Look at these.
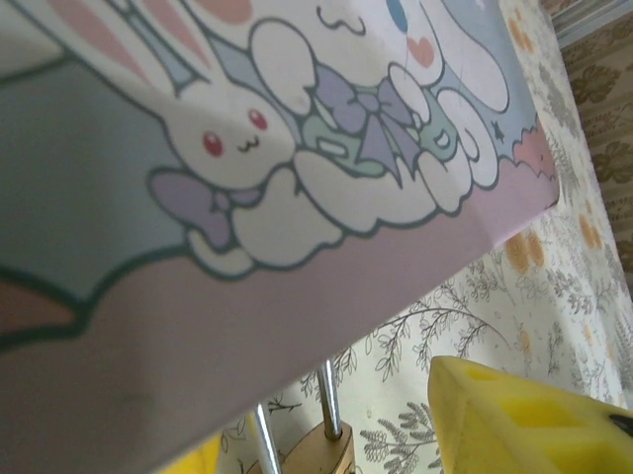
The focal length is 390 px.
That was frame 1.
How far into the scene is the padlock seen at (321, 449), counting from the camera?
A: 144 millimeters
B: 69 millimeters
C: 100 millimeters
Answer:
C
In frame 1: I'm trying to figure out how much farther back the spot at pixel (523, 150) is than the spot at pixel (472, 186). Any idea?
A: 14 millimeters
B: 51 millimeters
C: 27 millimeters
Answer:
C
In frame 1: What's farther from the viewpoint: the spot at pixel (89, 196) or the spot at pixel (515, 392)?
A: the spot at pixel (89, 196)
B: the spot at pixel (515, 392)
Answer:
B
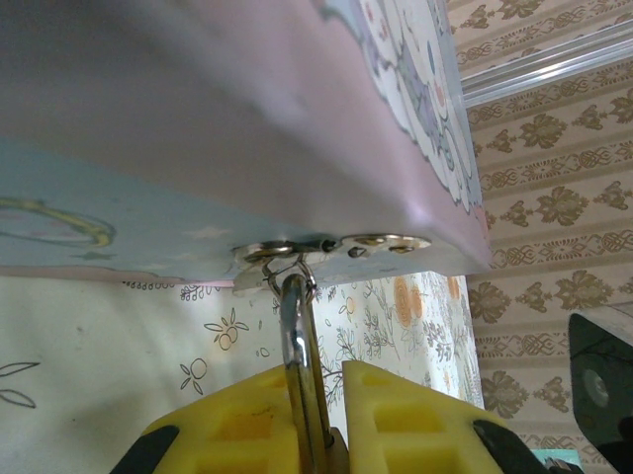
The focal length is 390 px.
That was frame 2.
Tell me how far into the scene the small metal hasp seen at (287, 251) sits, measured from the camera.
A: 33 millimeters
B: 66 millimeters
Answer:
B
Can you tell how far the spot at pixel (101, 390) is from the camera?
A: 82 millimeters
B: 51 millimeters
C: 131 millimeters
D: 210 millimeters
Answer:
A
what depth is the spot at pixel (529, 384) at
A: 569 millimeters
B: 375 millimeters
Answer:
A
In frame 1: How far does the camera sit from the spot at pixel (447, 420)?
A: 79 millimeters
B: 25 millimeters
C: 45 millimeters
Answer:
A
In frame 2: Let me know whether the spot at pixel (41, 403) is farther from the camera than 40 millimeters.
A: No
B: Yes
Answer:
B
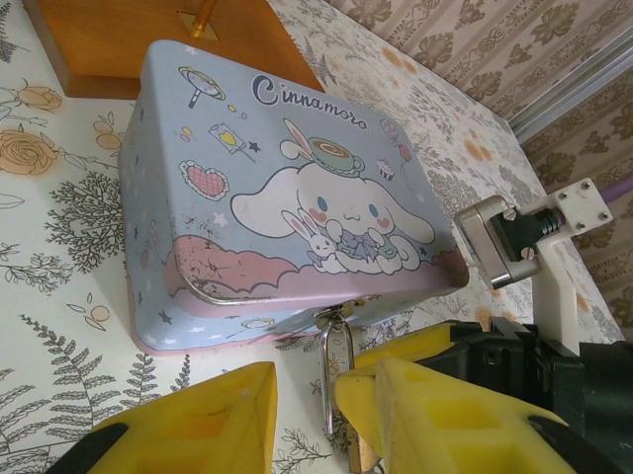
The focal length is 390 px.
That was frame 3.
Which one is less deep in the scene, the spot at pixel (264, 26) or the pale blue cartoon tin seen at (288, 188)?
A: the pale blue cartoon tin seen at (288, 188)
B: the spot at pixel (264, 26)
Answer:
A
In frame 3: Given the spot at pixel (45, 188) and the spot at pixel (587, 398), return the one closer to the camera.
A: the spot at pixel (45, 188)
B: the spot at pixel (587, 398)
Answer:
B
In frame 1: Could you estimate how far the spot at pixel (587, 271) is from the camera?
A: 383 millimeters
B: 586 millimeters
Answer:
A
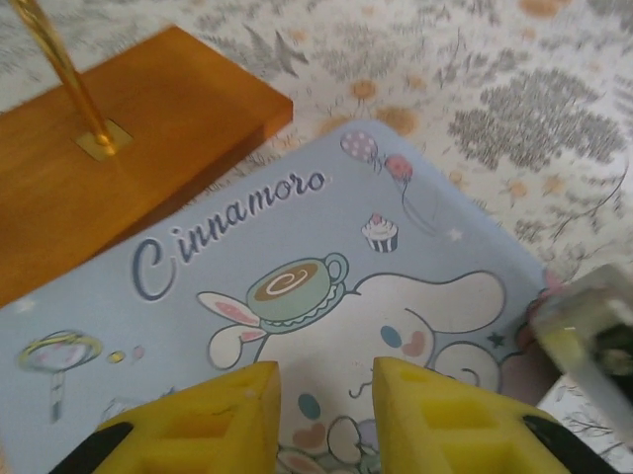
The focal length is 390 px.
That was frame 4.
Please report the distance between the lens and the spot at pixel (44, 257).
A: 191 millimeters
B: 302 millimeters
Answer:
A
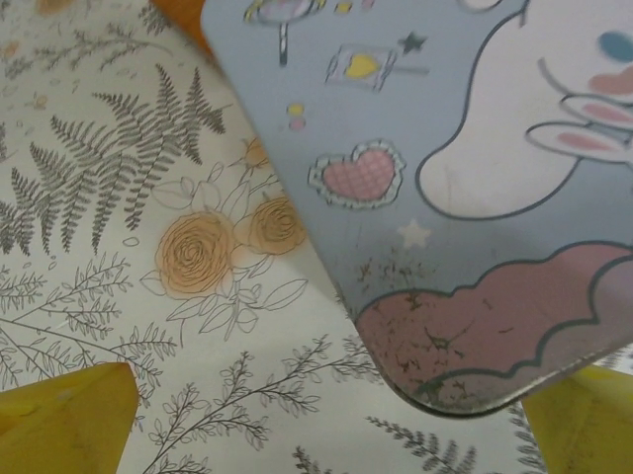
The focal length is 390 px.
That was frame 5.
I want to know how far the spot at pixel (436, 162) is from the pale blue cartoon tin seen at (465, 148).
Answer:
6 millimeters
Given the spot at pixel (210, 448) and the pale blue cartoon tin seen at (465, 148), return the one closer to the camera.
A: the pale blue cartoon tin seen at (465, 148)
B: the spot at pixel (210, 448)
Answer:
A
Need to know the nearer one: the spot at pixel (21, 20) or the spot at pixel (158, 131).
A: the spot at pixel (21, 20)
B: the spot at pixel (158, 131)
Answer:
B
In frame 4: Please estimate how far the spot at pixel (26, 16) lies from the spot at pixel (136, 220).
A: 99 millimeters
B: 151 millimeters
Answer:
A
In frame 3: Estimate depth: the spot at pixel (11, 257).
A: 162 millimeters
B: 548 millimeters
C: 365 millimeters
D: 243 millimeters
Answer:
A
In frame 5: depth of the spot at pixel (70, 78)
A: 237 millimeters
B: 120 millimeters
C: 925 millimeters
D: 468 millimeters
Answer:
A
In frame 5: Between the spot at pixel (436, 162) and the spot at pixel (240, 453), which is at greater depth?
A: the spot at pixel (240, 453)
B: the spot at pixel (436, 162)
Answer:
A
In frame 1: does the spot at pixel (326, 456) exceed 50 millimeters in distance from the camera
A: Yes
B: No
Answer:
A
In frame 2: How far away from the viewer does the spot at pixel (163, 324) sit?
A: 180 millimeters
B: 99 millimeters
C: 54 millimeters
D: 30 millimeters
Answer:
B
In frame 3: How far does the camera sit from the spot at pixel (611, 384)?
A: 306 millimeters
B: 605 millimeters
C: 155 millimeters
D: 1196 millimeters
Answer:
C
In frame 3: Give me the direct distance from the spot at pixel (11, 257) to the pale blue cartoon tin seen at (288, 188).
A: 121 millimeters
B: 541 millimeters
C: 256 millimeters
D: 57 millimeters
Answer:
A
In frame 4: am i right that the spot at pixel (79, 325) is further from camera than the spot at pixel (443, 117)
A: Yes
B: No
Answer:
B
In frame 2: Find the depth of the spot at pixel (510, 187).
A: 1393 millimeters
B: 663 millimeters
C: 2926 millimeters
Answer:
B
